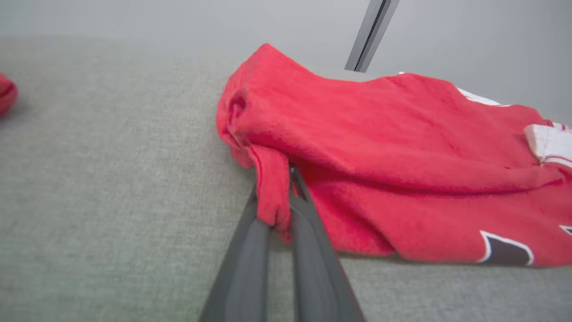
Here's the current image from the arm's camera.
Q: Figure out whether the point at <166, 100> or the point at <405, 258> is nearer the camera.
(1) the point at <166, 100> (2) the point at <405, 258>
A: (2) the point at <405, 258>
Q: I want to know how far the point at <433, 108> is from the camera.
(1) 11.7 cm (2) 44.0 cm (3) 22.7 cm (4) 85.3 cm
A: (3) 22.7 cm
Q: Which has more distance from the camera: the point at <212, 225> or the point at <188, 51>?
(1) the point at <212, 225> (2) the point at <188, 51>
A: (2) the point at <188, 51>
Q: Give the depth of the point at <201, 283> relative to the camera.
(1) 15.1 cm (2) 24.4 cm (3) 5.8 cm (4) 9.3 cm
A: (4) 9.3 cm
